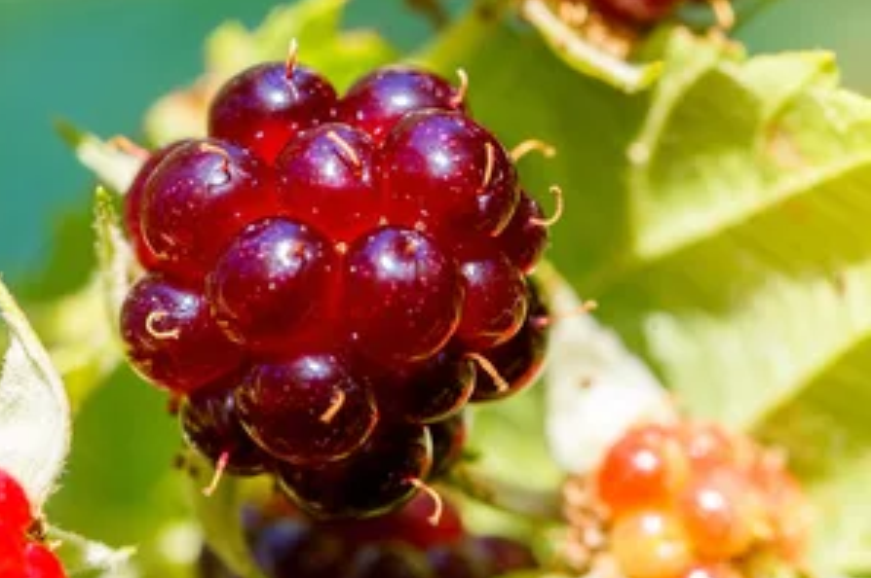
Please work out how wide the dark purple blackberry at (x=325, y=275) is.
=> Roughly 14 mm
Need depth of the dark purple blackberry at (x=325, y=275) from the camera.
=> Roughly 113 mm
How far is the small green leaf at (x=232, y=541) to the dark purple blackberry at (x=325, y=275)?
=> Roughly 15 mm
